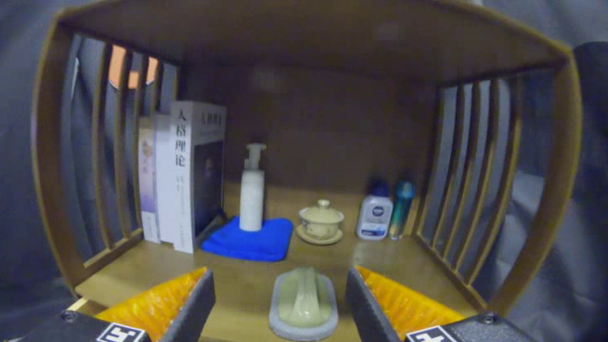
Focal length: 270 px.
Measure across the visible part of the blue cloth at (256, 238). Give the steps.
Actual size ≈ 13.9 cm
Edge pixels: (208, 237), (289, 240)
Size in pixels = √((289 − 208)² + (240 − 237)²) = 81 px
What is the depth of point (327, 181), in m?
0.531
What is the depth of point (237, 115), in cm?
51.6
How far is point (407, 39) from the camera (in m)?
0.248
